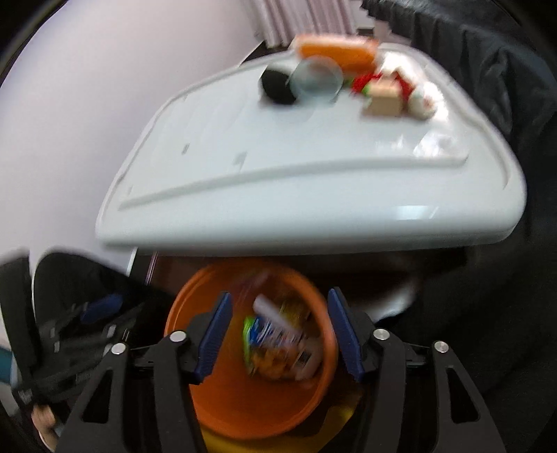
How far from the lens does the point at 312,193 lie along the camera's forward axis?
0.18 m

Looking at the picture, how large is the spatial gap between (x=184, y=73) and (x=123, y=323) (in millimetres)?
1103

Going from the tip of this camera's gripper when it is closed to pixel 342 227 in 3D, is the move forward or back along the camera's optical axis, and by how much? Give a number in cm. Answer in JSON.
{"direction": "forward", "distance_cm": 3.1}

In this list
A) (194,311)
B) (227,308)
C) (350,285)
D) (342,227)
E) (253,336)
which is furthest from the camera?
(350,285)

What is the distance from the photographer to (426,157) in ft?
0.52

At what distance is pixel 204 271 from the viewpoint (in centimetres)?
28.0

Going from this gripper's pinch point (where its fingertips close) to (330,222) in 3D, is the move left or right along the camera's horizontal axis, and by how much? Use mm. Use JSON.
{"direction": "right", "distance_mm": 37}

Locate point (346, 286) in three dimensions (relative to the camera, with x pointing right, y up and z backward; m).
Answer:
(0.150, -0.105, -0.469)

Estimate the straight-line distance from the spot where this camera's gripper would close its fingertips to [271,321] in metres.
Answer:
0.30

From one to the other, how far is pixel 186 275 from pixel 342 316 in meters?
0.66

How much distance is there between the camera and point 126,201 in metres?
0.28

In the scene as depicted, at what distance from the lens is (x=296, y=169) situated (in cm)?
19.5

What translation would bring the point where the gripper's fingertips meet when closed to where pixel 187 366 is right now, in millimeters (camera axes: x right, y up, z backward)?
(-34, -7, 68)

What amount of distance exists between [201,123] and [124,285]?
0.965ft

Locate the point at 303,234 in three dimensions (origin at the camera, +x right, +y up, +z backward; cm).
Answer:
(1.8, 0.5, -17.1)

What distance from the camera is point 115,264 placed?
551mm

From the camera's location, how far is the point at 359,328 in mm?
80

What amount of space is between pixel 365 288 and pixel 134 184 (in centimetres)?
51.7

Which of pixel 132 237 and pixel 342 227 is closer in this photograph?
pixel 342 227

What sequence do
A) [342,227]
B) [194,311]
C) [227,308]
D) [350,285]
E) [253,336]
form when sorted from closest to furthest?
[227,308]
[342,227]
[194,311]
[253,336]
[350,285]

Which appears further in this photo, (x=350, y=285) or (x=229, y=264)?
(x=350, y=285)

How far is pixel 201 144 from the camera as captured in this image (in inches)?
10.67

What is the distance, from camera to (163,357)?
58 mm

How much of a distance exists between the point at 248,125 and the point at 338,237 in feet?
0.65

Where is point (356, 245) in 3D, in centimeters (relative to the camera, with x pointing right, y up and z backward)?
(6.1, -0.4, -16.6)

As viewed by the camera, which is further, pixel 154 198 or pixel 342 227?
pixel 154 198

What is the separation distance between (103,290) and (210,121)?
11.90 inches
